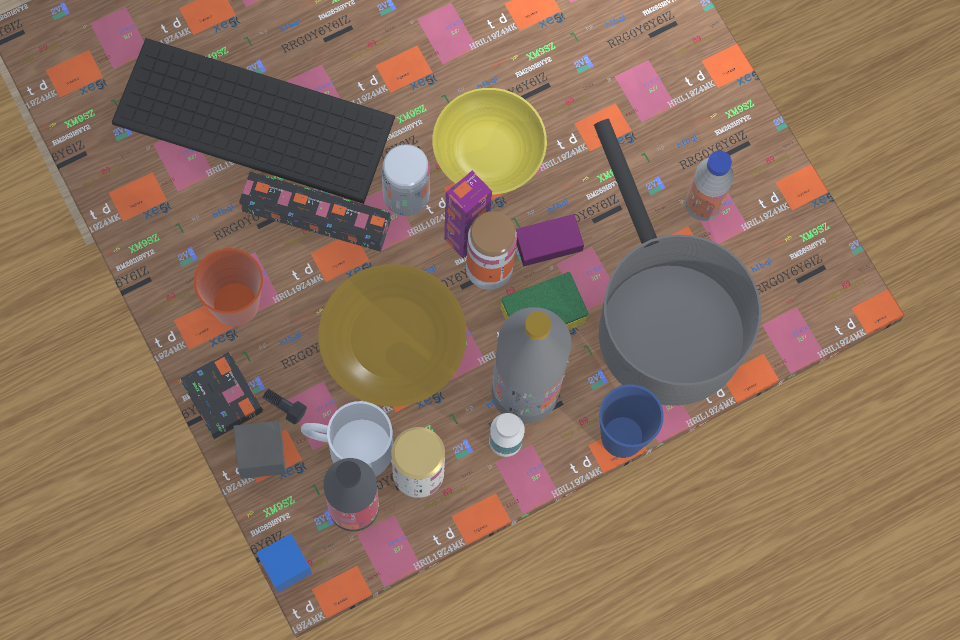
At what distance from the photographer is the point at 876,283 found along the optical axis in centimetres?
269.3

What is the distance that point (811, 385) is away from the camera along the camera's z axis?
363.2 cm

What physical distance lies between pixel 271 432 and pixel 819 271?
76.0 centimetres

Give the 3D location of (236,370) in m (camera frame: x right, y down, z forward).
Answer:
(-0.314, 0.065, 2.606)

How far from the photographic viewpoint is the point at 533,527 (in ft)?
11.629

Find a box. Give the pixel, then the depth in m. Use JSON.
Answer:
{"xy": [315, 211], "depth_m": 2.660}

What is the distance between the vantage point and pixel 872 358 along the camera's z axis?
364.9cm

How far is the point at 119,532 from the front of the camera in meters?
3.522

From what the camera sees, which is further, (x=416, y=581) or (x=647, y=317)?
(x=416, y=581)

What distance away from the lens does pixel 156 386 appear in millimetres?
3598

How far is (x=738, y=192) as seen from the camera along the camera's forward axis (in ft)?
8.938

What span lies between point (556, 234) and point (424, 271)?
18.2 centimetres

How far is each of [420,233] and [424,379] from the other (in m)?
0.205

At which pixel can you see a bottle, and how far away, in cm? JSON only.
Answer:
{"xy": [506, 434], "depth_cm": 253.0}

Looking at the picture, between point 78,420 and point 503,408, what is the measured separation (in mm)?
1232

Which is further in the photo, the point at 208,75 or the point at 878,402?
the point at 878,402

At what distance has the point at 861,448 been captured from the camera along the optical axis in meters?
3.601

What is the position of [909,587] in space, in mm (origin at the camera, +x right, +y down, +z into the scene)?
(751, 468, 3533)

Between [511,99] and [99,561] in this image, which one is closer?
[511,99]
